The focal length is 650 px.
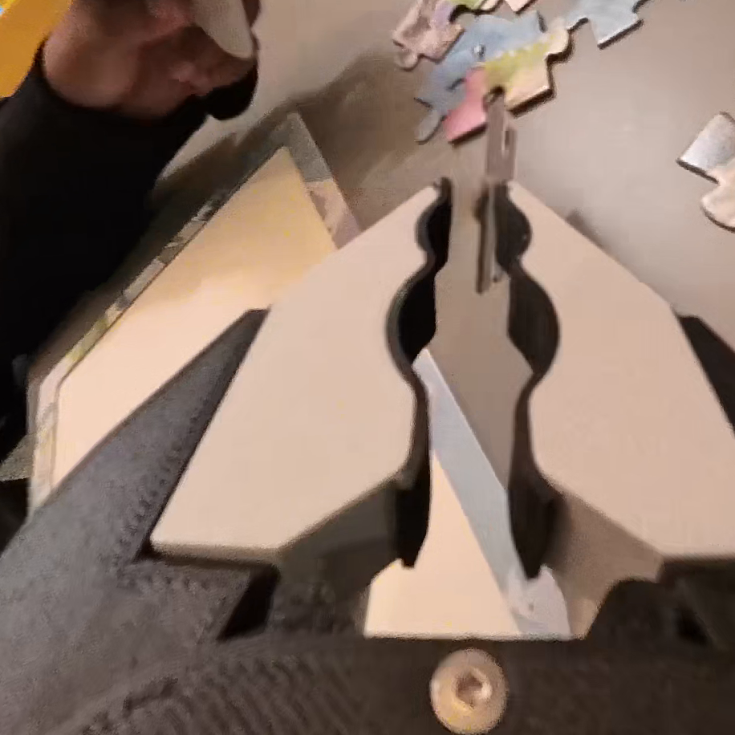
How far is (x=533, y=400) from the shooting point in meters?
0.081

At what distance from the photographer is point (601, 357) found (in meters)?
0.084

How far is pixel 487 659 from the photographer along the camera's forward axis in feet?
0.186

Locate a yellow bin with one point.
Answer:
(38, 8)

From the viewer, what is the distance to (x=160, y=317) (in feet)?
1.135

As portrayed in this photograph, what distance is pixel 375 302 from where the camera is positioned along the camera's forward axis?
97mm

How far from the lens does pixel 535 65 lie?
0.215 m

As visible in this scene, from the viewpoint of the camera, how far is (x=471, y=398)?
7.50 inches

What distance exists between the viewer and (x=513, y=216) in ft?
0.377

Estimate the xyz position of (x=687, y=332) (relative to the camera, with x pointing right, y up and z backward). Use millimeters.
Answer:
(46, 5, -86)
